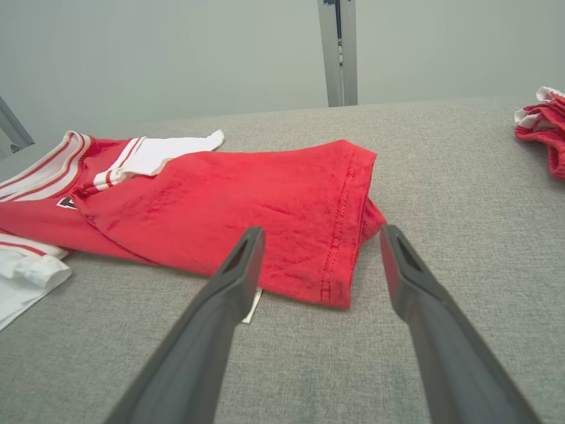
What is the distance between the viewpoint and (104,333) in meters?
0.206

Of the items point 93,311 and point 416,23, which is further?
point 416,23

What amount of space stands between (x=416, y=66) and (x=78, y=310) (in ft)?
2.393

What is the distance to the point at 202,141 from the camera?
38.3cm

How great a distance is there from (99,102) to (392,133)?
0.859 meters

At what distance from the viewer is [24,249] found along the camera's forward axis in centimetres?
25.6

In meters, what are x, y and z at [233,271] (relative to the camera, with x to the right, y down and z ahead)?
(-0.014, 0.017, 0.086)

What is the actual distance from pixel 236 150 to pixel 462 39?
570 mm

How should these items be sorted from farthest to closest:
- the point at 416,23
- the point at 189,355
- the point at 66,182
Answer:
the point at 416,23 → the point at 66,182 → the point at 189,355

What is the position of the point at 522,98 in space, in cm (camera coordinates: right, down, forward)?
(32.9, -15.7, 36.0)

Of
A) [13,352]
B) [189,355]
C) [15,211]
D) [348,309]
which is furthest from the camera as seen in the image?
[15,211]

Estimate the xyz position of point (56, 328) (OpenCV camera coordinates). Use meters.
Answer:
(-0.162, 0.084, 0.219)

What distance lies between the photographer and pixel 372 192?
0.247 m

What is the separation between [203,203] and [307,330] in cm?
12.5

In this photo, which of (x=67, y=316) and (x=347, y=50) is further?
(x=347, y=50)

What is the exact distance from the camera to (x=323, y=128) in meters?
0.362

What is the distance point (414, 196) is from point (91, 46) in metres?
0.880

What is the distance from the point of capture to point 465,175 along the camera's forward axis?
24.2 centimetres

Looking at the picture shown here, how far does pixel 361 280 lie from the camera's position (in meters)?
0.189

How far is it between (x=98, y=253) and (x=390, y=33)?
66.6cm

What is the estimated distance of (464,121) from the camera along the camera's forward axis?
322mm

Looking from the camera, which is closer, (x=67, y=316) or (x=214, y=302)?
(x=214, y=302)

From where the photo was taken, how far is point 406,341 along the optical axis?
158 millimetres
